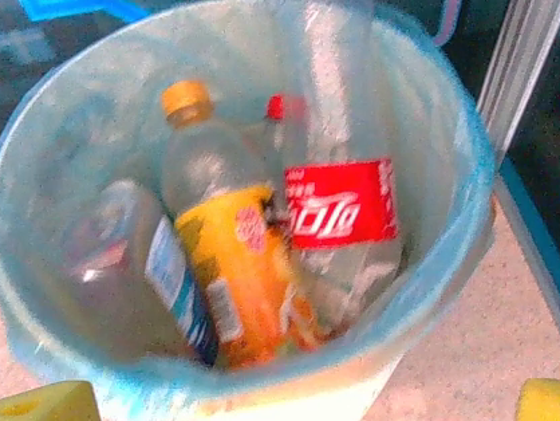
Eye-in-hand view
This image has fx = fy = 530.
Gripper's trailing side when heading for the orange cap @ 184,93, camera view: right or left? -> Right
Which side of the image centre is crowded by the bin @ 89,129, right or left? -> Left
In a left-to-right mirrored copy of this picture, which half holds the orange cap @ 184,93: left or right? -> Right
